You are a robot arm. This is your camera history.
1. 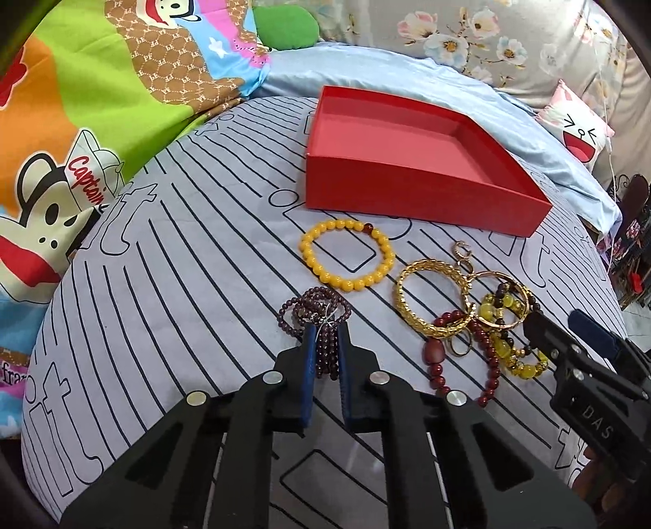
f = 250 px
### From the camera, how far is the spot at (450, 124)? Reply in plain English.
The spot at (450, 124) lies at roughly 0.329 metres from the camera.

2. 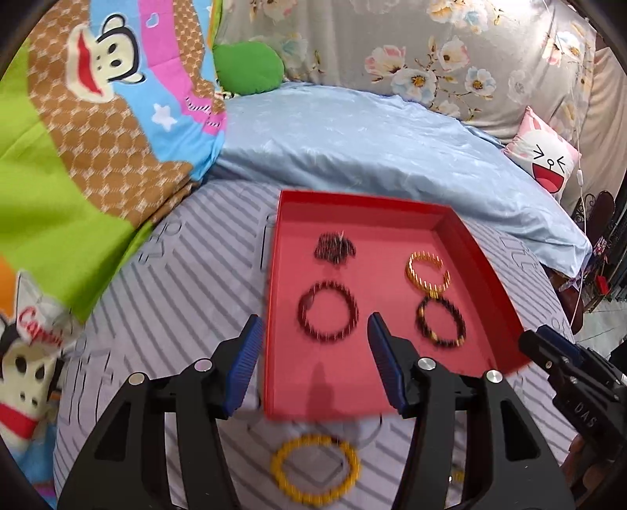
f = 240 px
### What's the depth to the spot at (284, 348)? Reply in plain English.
From the lens, the spot at (284, 348) is about 0.194 metres away.

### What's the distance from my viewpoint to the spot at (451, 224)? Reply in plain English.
The range from the camera to the spot at (451, 224) is 0.299 metres.

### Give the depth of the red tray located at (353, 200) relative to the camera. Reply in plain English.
The red tray located at (353, 200) appears at a camera distance of 0.292 metres.

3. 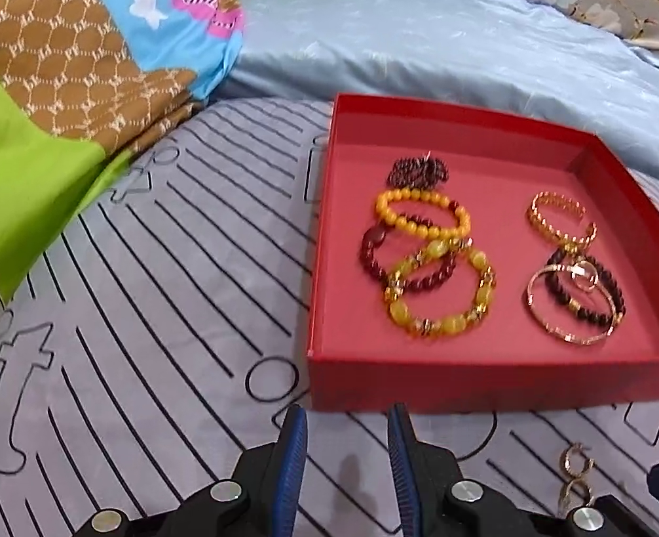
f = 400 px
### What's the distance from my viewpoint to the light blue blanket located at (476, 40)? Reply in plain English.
The estimated depth of the light blue blanket located at (476, 40) from the camera is 0.526 metres.

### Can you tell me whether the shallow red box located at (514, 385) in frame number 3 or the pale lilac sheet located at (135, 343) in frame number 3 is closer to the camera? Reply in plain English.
Of the pale lilac sheet located at (135, 343) in frame number 3 and the shallow red box located at (514, 385) in frame number 3, the one nearer the lens is the shallow red box.

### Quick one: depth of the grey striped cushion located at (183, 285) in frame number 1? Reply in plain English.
The distance between the lens and the grey striped cushion located at (183, 285) in frame number 1 is 0.149 metres.

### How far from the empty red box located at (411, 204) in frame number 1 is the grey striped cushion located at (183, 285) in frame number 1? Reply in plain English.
Measured in 3D, the distance from the grey striped cushion located at (183, 285) in frame number 1 to the empty red box located at (411, 204) in frame number 1 is 0.179 metres.

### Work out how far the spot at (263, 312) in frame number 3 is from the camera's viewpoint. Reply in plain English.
Seen from the camera, the spot at (263, 312) in frame number 3 lies at a depth of 0.215 metres.

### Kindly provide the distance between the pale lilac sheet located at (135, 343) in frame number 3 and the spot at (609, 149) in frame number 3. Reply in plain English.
distance from the pale lilac sheet located at (135, 343) in frame number 3 to the spot at (609, 149) in frame number 3 is roughly 0.385 metres

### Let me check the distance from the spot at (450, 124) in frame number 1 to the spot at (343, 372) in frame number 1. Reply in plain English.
The distance of the spot at (450, 124) in frame number 1 from the spot at (343, 372) in frame number 1 is about 0.415 metres.

